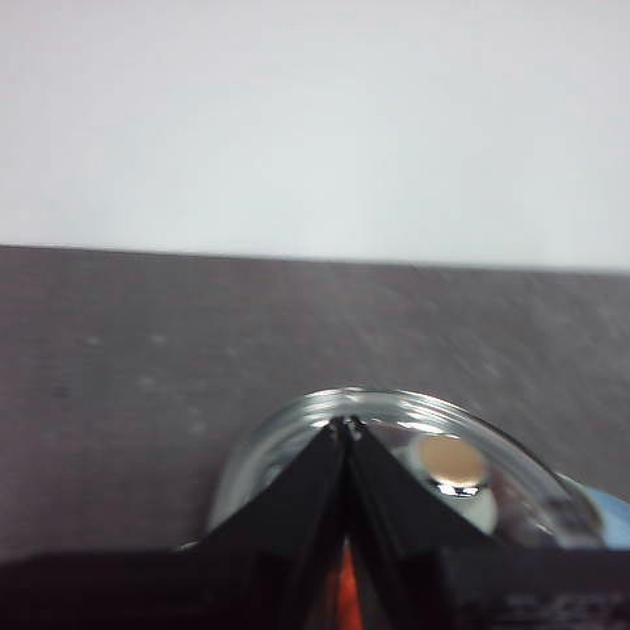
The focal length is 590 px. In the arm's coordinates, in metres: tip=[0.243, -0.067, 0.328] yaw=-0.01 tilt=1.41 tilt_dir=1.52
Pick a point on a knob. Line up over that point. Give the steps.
Knob: pixel (452, 460)
Spot straight below the gripper: below the image
Offset right in the image ≈ 0.086 m
Offset up in the image ≈ 0.133 m
Image right, in the arm's axes = (cos(yaw), sin(yaw)) = (cos(-0.01), sin(-0.01)) = (1.000, -0.010)
Image up, in the arm's axes = (-sin(yaw), cos(yaw)) = (0.010, 1.000)
Move = offset right * image right + offset up * image up = 0.086 * (1.000, -0.010) + 0.133 * (0.010, 1.000) = (0.087, 0.132) m
Target = tip + move = (0.243, -0.067) + (0.087, 0.132) = (0.330, 0.065) m
Distance to move = sqrt(0.087^2 + 0.132^2) = 0.158 m
Lined up before the move (within 0.02 m)? 0.158 >= 0.02, so no
